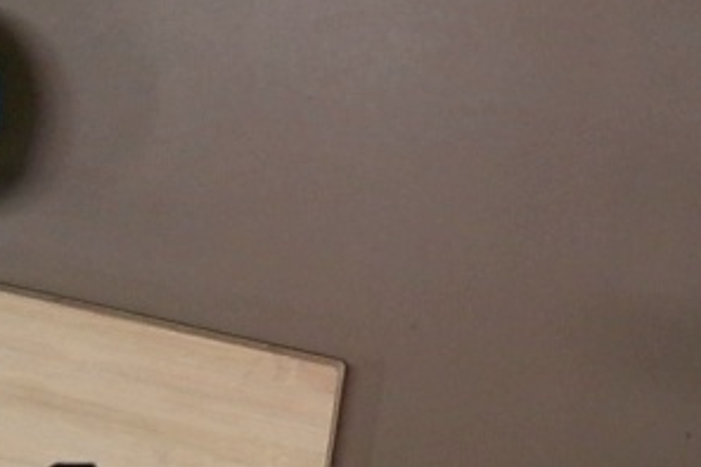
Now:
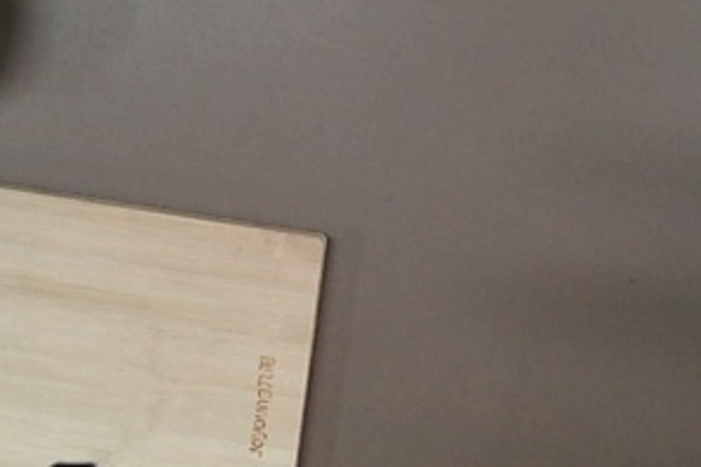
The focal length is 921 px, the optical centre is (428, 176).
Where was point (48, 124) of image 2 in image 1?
[64, 229]
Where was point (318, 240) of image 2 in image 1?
[334, 369]
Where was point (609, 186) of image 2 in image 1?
[663, 325]
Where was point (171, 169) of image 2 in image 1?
[185, 282]
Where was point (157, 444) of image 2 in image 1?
out of view
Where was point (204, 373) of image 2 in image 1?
out of view
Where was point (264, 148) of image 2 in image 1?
[281, 264]
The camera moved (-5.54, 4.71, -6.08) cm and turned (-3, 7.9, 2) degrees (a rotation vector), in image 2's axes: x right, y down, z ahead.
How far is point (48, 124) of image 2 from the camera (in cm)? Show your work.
Match in image 1: (64, 229)
Lens distortion: small
With the camera's turn undone = (64, 229) rotated by (3, -7.9, -2) degrees = (-90, 198)
Shift in x = -90 - 48 = -138 px
Pixels from centre = -90 - 428 = -518 px
Depth = (focal length × move right - pixels from centre × move ahead) / shift = (921 × (-5.54) - (-518) × (-6.08)) / (-138) = (-5102.34 - 3149.44) / (-138) = -8251.78 / (-138) = 59.8 cm
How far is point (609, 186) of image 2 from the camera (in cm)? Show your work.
Match in image 1: (663, 325)
Lens distortion: small
With the camera's turn undone = (663, 325) rotated by (3, -7.9, -2) degrees = (534, 267)
Shift in y = 267 - 186 = 81 px
Pixels from centre = 267 - 176 = 91 px
Depth = (focal length × move down - pixels from centre × move ahead) / shift = (921 × 4.71 - 91 × (-6.08)) / 81 = (4337.91 - (-553.28)) / 81 = 4891.19 / 81 = 60.4 cm
